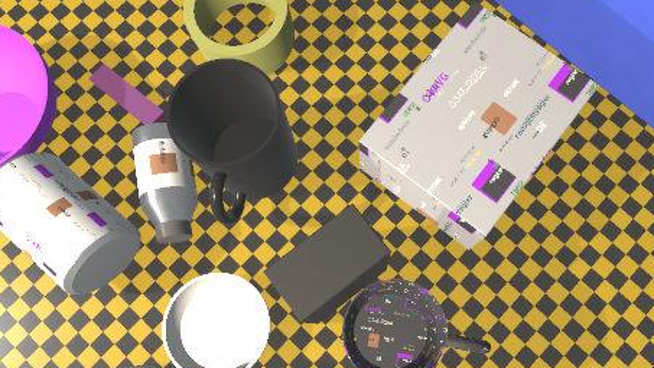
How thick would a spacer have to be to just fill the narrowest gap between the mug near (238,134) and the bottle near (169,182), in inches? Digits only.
0.5
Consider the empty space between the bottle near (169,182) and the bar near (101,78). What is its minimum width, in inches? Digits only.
0.5
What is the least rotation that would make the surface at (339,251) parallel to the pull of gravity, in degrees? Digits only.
90
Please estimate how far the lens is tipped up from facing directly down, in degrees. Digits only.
16
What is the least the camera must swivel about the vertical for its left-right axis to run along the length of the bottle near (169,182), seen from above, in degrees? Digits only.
79
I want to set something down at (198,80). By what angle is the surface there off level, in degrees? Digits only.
89
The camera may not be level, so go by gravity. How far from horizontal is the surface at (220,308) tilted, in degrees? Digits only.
0
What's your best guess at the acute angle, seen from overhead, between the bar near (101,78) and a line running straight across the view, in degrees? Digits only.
40
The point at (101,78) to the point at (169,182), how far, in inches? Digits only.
5.6
